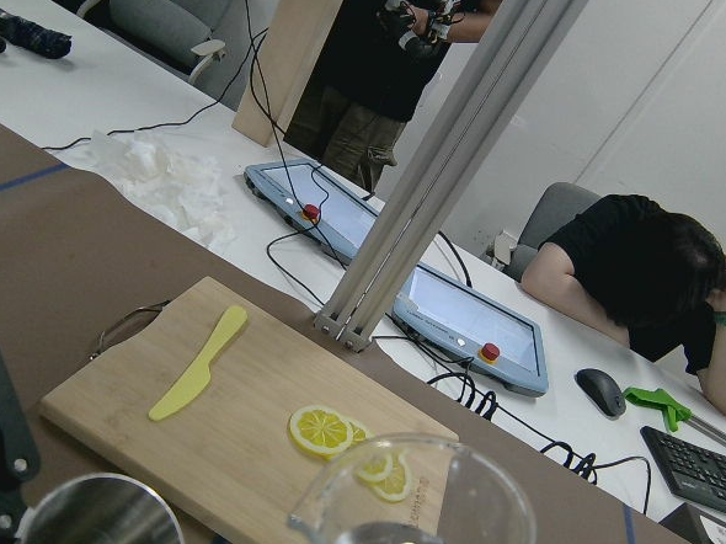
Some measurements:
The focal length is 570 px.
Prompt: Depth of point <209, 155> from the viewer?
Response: Point <209, 155> has a depth from the camera of 1.04 m.

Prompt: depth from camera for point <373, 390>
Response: The distance from the camera to point <373, 390> comes out to 0.61 m.

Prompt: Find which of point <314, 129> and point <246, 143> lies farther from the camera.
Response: Depth comparison of point <314, 129> and point <246, 143>: the farther is point <314, 129>.

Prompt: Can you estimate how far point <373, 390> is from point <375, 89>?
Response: Measured point to point, point <375, 89> and point <373, 390> are 1.12 m apart.

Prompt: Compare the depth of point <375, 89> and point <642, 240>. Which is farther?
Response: Between point <375, 89> and point <642, 240>, the more distant from the lens is point <375, 89>.

